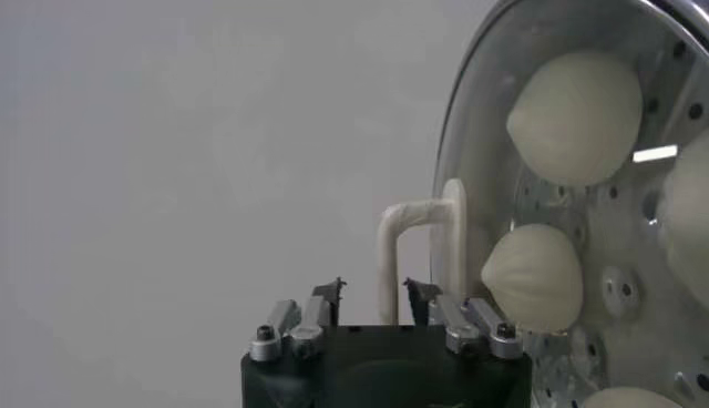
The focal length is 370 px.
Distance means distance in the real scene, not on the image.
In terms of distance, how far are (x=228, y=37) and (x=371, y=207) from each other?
0.340 meters

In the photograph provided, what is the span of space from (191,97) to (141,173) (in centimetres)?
13.1

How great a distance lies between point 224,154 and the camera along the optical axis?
20.55 inches

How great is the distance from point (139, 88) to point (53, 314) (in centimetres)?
33.2

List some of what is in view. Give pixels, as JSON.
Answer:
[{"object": "glass cover", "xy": [479, 101]}]

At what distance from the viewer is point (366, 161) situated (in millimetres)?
528

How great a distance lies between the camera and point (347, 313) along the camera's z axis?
497 millimetres

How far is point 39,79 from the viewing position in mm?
532

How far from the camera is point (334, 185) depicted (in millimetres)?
522

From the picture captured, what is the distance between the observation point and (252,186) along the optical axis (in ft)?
1.694

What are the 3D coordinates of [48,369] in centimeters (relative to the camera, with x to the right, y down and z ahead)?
(-40.2, 21.4, 47.1)

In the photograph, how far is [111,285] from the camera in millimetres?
487

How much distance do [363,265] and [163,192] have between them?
0.299 m

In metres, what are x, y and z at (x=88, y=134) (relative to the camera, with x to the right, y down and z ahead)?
(-0.384, -0.101, 0.516)

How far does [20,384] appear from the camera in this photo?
0.470m
